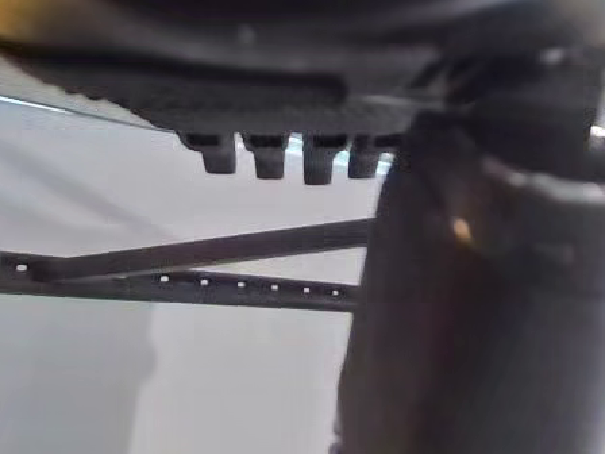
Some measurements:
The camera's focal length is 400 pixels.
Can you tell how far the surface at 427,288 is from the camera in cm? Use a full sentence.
The photo places the surface at 427,288 at a depth of 5.3cm.
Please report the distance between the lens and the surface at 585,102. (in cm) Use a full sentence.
The z-distance from the camera to the surface at 585,102 is 5.1cm.
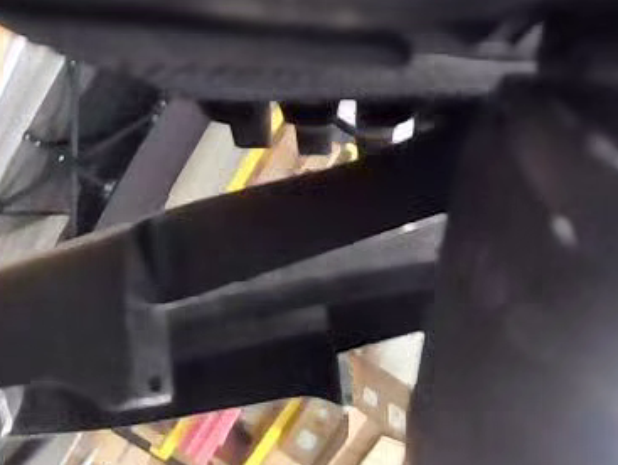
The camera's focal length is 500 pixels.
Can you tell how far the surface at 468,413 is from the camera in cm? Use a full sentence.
The photo places the surface at 468,413 at a depth of 6.2cm.
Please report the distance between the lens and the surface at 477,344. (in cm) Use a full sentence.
The z-distance from the camera to the surface at 477,344 is 6.0cm.
